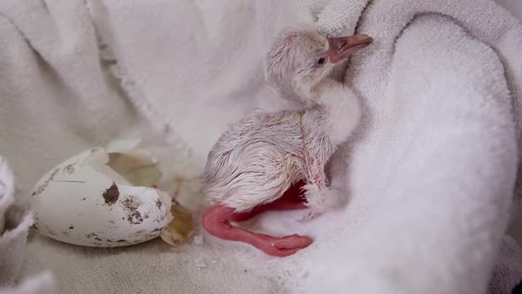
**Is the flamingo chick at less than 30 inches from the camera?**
Yes

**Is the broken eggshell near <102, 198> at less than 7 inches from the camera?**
No

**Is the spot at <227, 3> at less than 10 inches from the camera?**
No

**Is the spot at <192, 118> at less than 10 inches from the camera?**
No

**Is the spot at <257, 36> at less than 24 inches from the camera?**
Yes

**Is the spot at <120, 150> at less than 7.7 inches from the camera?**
No

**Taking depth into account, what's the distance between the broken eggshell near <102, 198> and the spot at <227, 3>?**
Around 6.3 inches

